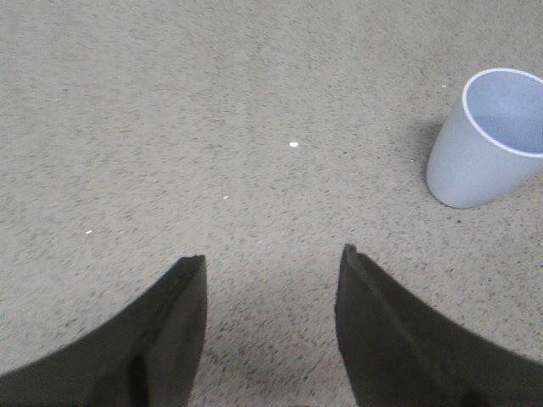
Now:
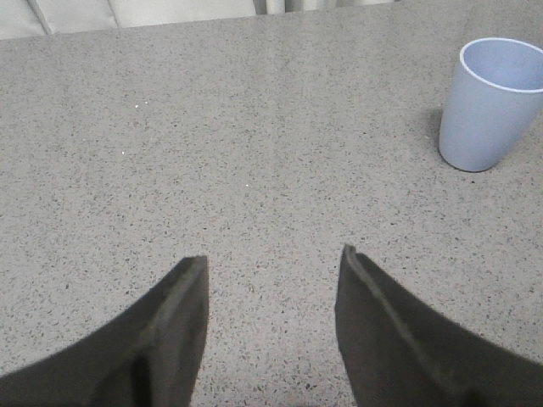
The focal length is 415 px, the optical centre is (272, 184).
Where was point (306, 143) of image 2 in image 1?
[279, 165]
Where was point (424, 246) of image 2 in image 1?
hidden
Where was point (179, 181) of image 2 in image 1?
[131, 217]
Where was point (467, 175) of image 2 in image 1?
[453, 213]
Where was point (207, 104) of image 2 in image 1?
[164, 106]
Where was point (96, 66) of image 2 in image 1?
[26, 45]
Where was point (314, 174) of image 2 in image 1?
[286, 208]
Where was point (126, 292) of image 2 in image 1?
hidden
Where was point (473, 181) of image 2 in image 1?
[459, 219]
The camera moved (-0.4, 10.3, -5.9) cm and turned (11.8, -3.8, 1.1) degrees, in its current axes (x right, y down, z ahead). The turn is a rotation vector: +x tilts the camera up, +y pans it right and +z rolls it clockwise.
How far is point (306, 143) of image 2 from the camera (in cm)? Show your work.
Same point in image 1: (279, 165)
Lens distortion: small
Corrected for the turn = (279, 165) rotated by (-11.8, 3.8, -1.1) degrees = (307, 251)
Shift in y = 251 - 143 = 108 px
Pixels from centre = 251 - 184 = 67 px
Depth = (focal length * move down - pixels from centre * move ahead) / shift = (415 * 10.3 - 67 * (-5.9)) / 108 = (4274.5 - (-395.3)) / 108 = 4669.8 / 108 = 43.2 cm
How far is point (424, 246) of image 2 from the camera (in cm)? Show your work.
Same point in image 1: hidden, so can't triangulate
Depth ≈ 35.0 cm
